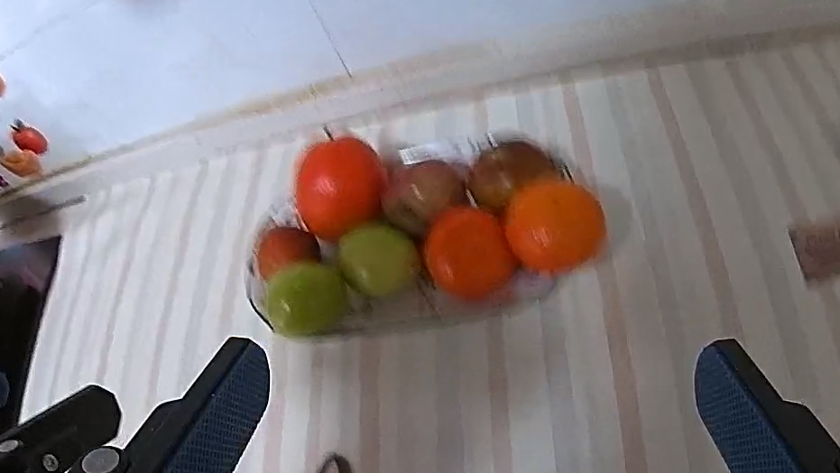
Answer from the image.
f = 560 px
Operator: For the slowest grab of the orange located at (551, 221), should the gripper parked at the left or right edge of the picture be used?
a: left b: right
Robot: a
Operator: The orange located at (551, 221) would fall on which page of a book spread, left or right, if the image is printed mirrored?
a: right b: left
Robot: b
